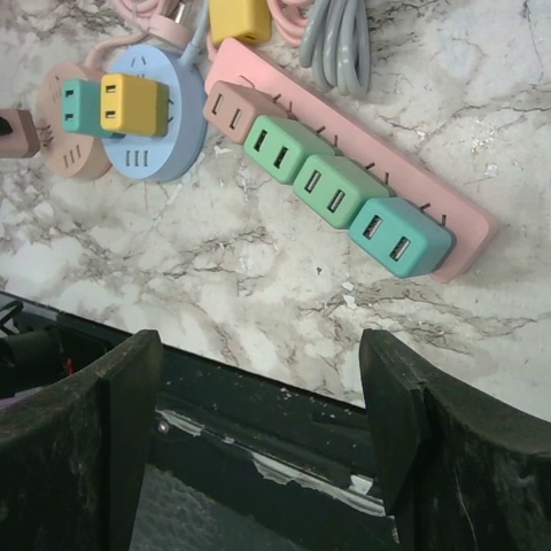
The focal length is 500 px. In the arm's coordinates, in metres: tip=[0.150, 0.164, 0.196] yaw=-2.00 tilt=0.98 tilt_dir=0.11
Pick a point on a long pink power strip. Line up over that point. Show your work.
Long pink power strip: pixel (242, 68)
Spot straight below the gripper: (459, 286)
Error right in the picture ≈ -0.140 m
Error up in the picture ≈ 0.147 m
Picture right, in the arm's axes = (cos(yaw), sin(yaw)) = (cos(-2.00), sin(-2.00)) = (-0.416, -0.909)
Picture up, in the arm's axes = (-sin(yaw), cos(yaw)) = (0.909, -0.416)
Move = error right × picture right + error up × picture up = -0.140 × (-0.416, -0.909) + 0.147 × (0.909, -0.416) = (0.192, 0.066) m
Target = tip + move = (0.150, 0.164) + (0.192, 0.066) = (0.342, 0.230) m
Length of the move = √(0.192² + 0.066²) = 0.203 m
Lined up to begin with (within 0.02 m)? 0.203 ≥ 0.02, so no
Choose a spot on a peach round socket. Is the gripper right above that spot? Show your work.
Peach round socket: pixel (72, 152)
Spot straight below the gripper: (459, 286)
Error right in the picture ≈ -0.357 m
Error up in the picture ≈ 0.114 m
Picture right, in the arm's axes = (cos(yaw), sin(yaw)) = (cos(-2.00), sin(-2.00)) = (-0.416, -0.909)
Picture up, in the arm's axes = (-sin(yaw), cos(yaw)) = (0.909, -0.416)
Move = error right × picture right + error up × picture up = -0.357 × (-0.416, -0.909) + 0.114 × (0.909, -0.416) = (0.252, 0.277) m
Target = tip + move = (0.150, 0.164) + (0.252, 0.277) = (0.402, 0.441) m
Length of the move = √(0.252² + 0.277²) = 0.374 m
Lined up (within 0.02 m)? 0.374 ≥ 0.02, so no
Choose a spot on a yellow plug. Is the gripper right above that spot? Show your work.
Yellow plug: pixel (133, 96)
Spot straight below the gripper: (459, 286)
Error right in the picture ≈ -0.215 m
Error up in the picture ≈ 0.134 m
Picture right, in the arm's axes = (cos(yaw), sin(yaw)) = (cos(-2.00), sin(-2.00)) = (-0.416, -0.909)
Picture up, in the arm's axes = (-sin(yaw), cos(yaw)) = (0.909, -0.416)
Move = error right × picture right + error up × picture up = -0.215 × (-0.416, -0.909) + 0.134 × (0.909, -0.416) = (0.211, 0.140) m
Target = tip + move = (0.150, 0.164) + (0.211, 0.140) = (0.361, 0.304) m
Length of the move = √(0.211² + 0.140²) = 0.253 m
Lined up (within 0.02 m)? 0.253 ≥ 0.02, so no
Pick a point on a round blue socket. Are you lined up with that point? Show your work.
Round blue socket: pixel (168, 152)
Spot straight below the gripper: (459, 286)
Error right in the picture ≈ -0.220 m
Error up in the picture ≈ 0.098 m
Picture right, in the arm's axes = (cos(yaw), sin(yaw)) = (cos(-2.00), sin(-2.00)) = (-0.416, -0.909)
Picture up, in the arm's axes = (-sin(yaw), cos(yaw)) = (0.909, -0.416)
Move = error right × picture right + error up × picture up = -0.220 × (-0.416, -0.909) + 0.098 × (0.909, -0.416) = (0.181, 0.159) m
Target = tip + move = (0.150, 0.164) + (0.181, 0.159) = (0.331, 0.323) m
Length of the move = √(0.181² + 0.159²) = 0.241 m
Lined up (within 0.02 m)? 0.241 ≥ 0.02, so no
